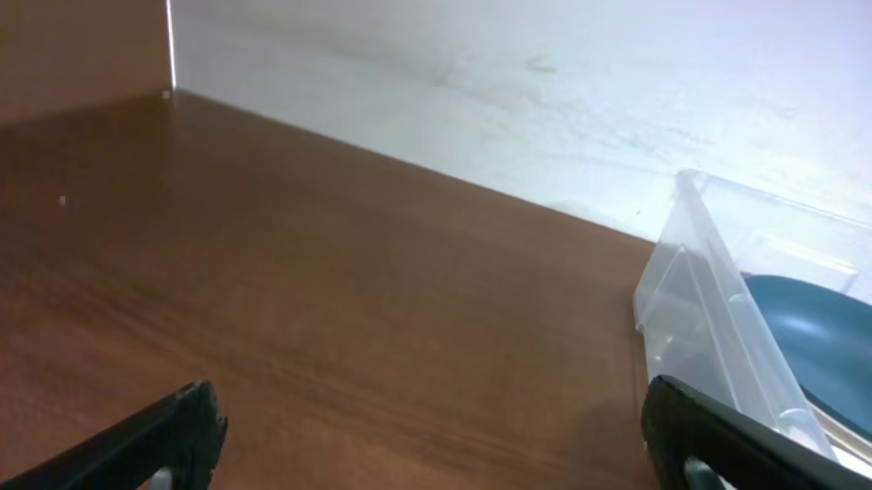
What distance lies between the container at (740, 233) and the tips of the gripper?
44.3 centimetres
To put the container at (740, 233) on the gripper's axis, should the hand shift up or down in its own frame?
down
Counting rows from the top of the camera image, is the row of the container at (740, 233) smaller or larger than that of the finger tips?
smaller
